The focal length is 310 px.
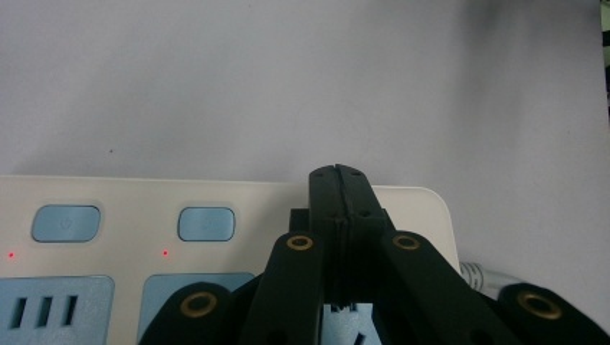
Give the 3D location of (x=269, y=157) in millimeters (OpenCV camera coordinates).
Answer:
(-17, -7, 147)

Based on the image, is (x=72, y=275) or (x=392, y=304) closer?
(x=392, y=304)

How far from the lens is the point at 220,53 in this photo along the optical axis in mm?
161

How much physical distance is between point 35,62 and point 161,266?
12.1 centimetres

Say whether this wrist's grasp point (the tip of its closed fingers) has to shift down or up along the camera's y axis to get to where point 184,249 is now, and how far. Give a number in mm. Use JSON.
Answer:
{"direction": "down", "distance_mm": 17}

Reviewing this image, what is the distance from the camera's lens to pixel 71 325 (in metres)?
0.09

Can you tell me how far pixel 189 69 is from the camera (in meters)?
0.15

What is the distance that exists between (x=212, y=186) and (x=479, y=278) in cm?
11.0

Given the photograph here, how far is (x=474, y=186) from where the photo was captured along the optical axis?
0.16m

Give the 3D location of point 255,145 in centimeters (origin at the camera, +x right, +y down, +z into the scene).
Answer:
(-2.4, -1.3, 14.8)

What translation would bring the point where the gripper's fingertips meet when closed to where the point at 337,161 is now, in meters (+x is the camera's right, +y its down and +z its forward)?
(0.006, -0.013, 0.040)

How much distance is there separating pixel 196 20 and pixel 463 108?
15.6 cm

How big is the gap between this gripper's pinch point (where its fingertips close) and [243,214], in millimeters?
32

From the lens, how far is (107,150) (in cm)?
13.5

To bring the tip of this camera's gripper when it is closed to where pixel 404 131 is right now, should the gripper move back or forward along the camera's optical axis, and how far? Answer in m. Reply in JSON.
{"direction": "forward", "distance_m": 0.052}

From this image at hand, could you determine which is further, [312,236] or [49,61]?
[49,61]

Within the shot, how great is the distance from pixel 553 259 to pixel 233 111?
177 millimetres

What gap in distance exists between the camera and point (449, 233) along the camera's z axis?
0.390ft

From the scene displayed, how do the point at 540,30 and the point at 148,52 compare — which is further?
the point at 540,30

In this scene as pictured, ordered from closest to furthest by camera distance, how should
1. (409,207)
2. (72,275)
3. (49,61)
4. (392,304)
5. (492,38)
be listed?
(392,304), (72,275), (409,207), (49,61), (492,38)

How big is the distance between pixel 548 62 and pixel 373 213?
0.21 m

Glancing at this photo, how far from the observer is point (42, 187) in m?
0.10

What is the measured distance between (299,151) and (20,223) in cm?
10.5

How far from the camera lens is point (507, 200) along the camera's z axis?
164mm

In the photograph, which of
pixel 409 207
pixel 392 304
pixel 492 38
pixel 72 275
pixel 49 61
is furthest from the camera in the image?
pixel 492 38

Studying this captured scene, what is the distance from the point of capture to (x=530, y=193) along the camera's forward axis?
168 millimetres

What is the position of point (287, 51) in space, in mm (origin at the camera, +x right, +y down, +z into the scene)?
(-10, -66, 169)
